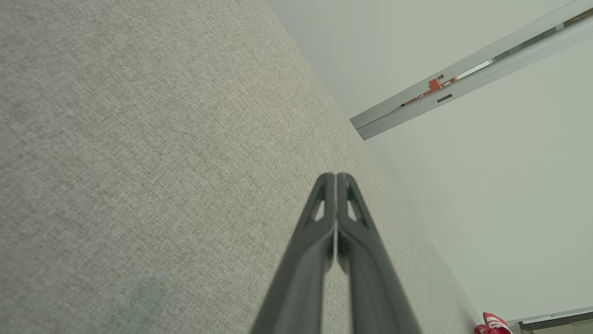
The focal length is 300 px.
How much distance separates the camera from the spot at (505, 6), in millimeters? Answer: It's about 541 mm away.
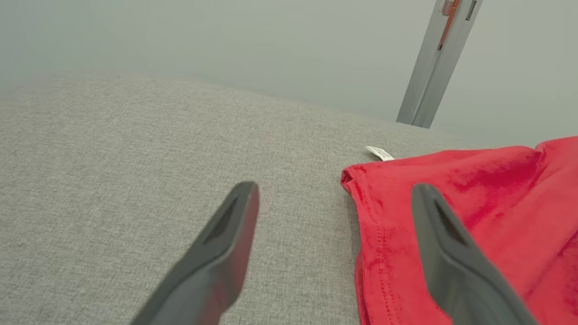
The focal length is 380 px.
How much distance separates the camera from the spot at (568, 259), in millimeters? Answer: It's about 261 mm away.
